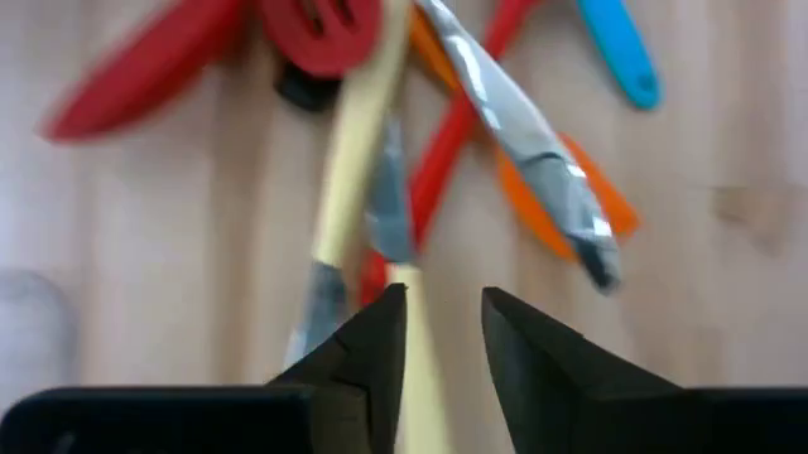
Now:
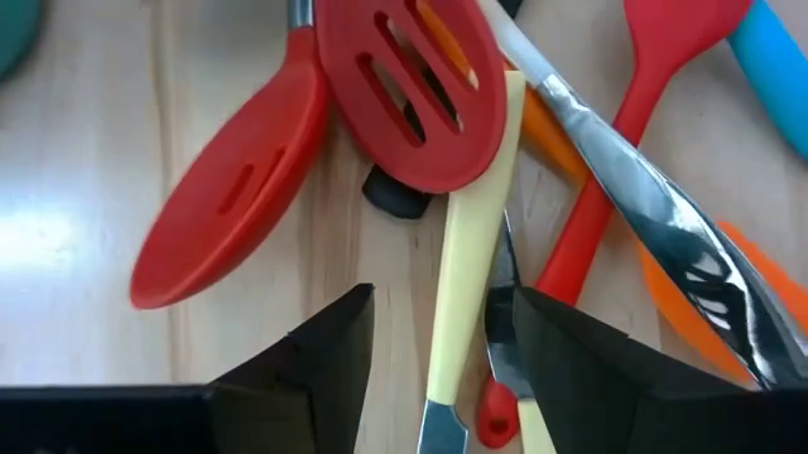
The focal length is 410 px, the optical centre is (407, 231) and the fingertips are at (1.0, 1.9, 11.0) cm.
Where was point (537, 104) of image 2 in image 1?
[422, 21]
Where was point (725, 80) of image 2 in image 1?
[571, 20]
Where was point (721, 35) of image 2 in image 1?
out of view
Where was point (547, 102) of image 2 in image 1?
[427, 18]
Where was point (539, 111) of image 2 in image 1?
[424, 28]
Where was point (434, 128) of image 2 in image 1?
[333, 26]
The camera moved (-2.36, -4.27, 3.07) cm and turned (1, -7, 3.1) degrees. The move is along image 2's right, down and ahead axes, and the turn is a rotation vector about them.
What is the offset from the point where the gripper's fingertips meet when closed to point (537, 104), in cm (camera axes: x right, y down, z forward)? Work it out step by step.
Same point in image 1: (422, 21)
Lens distortion: small
Corrected for the turn = (422, 21) rotated by (-1, 7, -3.1) degrees = (461, 26)
Disparity in y = 26 − 104 = -78 px
Pixels from centre = 26 − 231 = -205 px
Depth = (focal length × move down − pixels from centre × move ahead) ÷ disparity = (410 × (-4.27) − (-205) × 3.07) ÷ (-78) = (-1750.7 − (-629.35)) ÷ (-78) = -1121.35 ÷ (-78) = 14.4 cm
Right of the camera = (x − centre x) × depth ÷ focal length = (537 − 407) × 14.4 ÷ 410 = 4.6 cm
Down from the camera = (y − centre y) × depth ÷ focal length = (104 − 231) × 14.4 ÷ 410 = -4.5 cm
Offset = (right, down, depth) − fingertips = (4.6, -4.5, 14.4) − (1.0, 1.9, 11.0) = (3.6, -6.4, 3.4) cm
Between the fingers? no
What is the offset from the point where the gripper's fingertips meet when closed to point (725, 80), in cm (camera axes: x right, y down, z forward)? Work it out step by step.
Same point in image 1: (571, 20)
Lens distortion: small
Corrected for the turn = (571, 20) rotated by (-1, 7, -3.1) degrees = (618, 7)
Disparity in x = 618 − 725 = -107 px
Pixels from centre = 618 − 407 = 211 px
Depth = (focal length × move right − pixels from centre × move ahead) ÷ disparity = (410 × (-2.36) − 211 × 3.07) ÷ (-107) = (-967.6 − 647.77) ÷ (-107) = -1615.37 ÷ (-107) = 15.1 cm
Right of the camera ≈ 11.9 cm
Down from the camera ≈ -5.7 cm
Offset = (right, down, depth) − fingertips = (11.9, -5.7, 15.1) − (1.0, 1.9, 11.0) = (10.9, -7.6, 4.1) cm
Between the fingers? no
